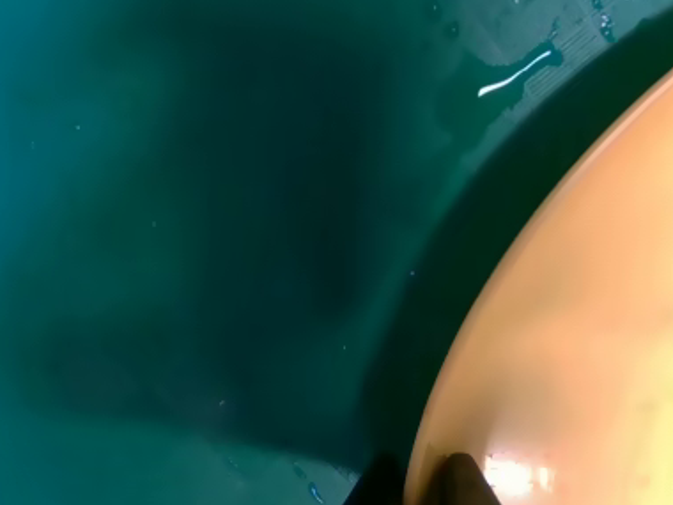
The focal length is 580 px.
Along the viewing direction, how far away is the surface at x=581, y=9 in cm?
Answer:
7.8 centimeters
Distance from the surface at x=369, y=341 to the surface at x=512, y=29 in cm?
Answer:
5.2 centimeters
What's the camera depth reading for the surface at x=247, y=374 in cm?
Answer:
9.7 centimeters
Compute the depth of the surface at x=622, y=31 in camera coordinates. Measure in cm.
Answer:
7.7 centimeters
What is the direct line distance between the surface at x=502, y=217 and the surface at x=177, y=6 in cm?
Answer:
5.4 centimeters
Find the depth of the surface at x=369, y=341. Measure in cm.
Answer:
9.3 centimeters
